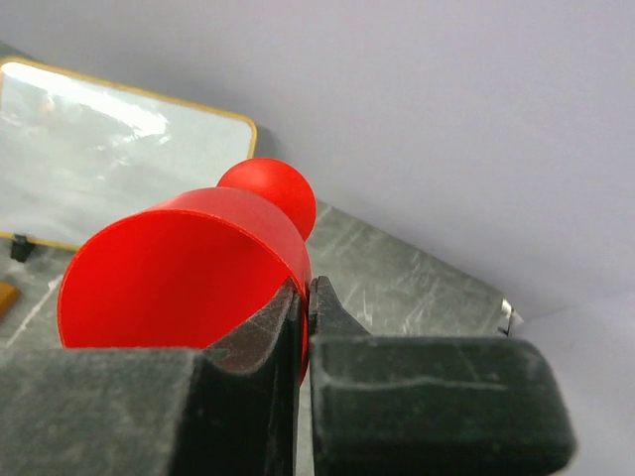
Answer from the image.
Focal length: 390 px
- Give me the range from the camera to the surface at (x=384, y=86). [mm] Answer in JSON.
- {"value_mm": 406}
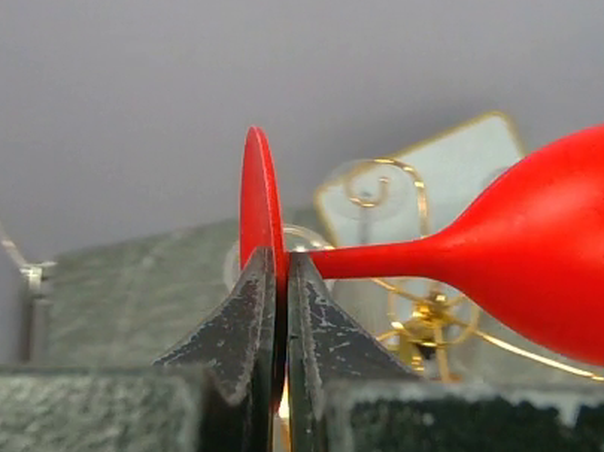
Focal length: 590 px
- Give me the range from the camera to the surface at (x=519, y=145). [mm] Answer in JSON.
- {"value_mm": 779}
